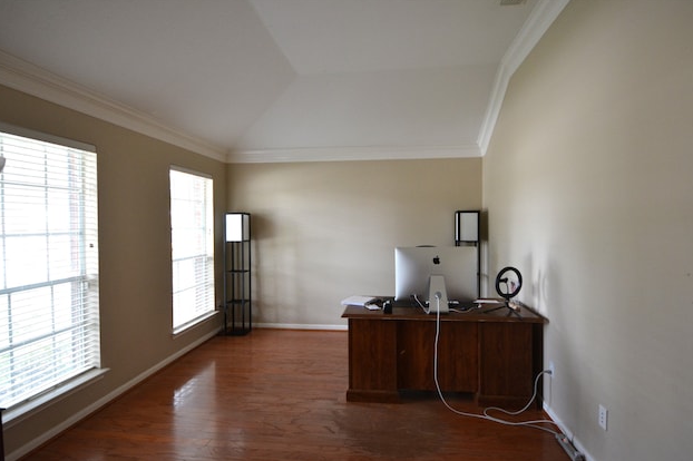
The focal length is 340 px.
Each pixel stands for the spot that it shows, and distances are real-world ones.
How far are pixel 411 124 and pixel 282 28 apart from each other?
1.99 meters

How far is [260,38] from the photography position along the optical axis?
2878 millimetres

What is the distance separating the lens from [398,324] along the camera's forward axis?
2.88 metres

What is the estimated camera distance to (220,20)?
2.53 m

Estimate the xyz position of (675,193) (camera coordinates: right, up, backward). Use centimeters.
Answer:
(134, 15, -141)

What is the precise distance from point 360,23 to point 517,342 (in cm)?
281

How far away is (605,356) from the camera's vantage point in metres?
1.89

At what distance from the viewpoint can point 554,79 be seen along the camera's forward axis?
2.42 meters

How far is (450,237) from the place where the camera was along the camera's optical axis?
4658mm

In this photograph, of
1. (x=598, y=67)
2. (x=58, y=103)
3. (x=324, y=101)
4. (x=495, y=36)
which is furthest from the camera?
(x=324, y=101)

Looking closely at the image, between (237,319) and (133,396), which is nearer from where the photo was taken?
(133,396)

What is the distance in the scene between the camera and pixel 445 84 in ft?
12.0

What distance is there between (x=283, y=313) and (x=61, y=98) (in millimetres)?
3480

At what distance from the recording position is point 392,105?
395 centimetres

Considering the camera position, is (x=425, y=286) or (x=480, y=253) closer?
(x=425, y=286)

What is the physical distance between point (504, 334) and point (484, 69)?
2.54 m

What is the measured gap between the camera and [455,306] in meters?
3.01

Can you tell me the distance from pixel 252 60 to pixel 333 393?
3069mm

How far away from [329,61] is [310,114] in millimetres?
885

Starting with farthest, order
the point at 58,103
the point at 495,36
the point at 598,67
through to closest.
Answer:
the point at 495,36
the point at 58,103
the point at 598,67

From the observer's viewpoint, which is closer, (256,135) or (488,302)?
(488,302)

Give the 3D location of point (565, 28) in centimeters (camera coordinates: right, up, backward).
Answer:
(143, 132, -225)

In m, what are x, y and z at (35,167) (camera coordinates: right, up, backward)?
(-2.10, 0.42, -2.30)
